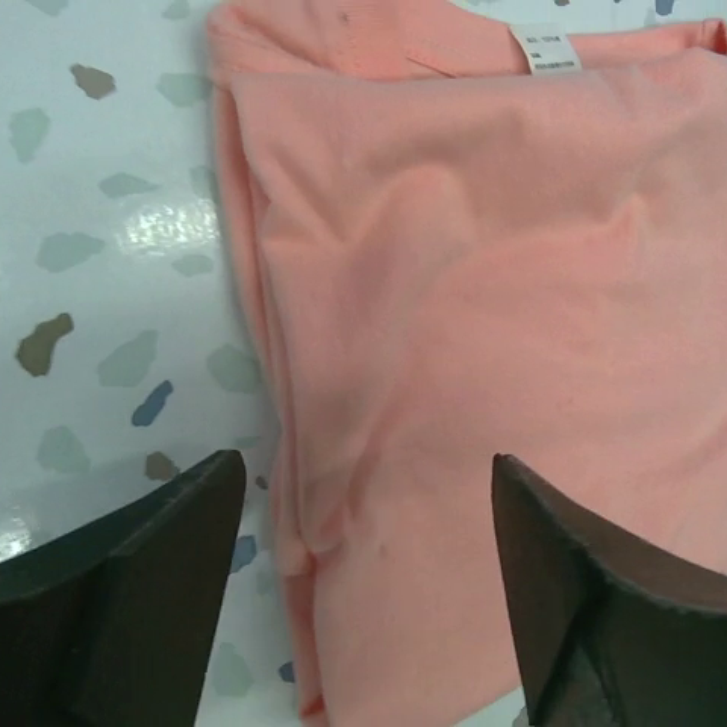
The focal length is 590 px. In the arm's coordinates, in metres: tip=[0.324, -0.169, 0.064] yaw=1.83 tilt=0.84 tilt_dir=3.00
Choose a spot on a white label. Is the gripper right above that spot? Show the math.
White label: pixel (549, 52)
Where the gripper would land: (325, 440)
Gap right in the image ≈ 0.091 m
Gap up in the image ≈ 0.136 m
Image right, in the arm's axes = (cos(yaw), sin(yaw)) = (cos(1.83), sin(1.83)) = (-0.256, 0.967)
Image up, in the arm's axes = (-sin(yaw), cos(yaw)) = (-0.967, -0.256)
Move = gap right × image right + gap up × image up = 0.091 × (-0.256, 0.967) + 0.136 × (-0.967, -0.256) = (-0.155, 0.053) m
Target = tip + move = (0.324, -0.169) + (-0.155, 0.053) = (0.169, -0.116) m
Length of the move = √((-0.155)² + 0.053²) = 0.164 m
Lined up (within 0.02 m)? 0.164 ≥ 0.02, so no
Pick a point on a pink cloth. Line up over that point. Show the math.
Pink cloth: pixel (552, 271)
Where the gripper would land: (325, 440)
Gap right in the image ≈ 0.080 m
Gap up in the image ≈ 0.053 m
Image right, in the arm's axes = (cos(yaw), sin(yaw)) = (cos(1.83), sin(1.83)) = (-0.256, 0.967)
Image up, in the arm's axes = (-sin(yaw), cos(yaw)) = (-0.967, -0.256)
Move = gap right × image right + gap up × image up = 0.080 × (-0.256, 0.967) + 0.053 × (-0.967, -0.256) = (-0.072, 0.064) m
Target = tip + move = (0.324, -0.169) + (-0.072, 0.064) = (0.252, -0.105) m
Length of the move = √((-0.072)² + 0.064²) = 0.096 m
Lined up before moving (within 0.02 m)? 0.096 ≥ 0.02, so no
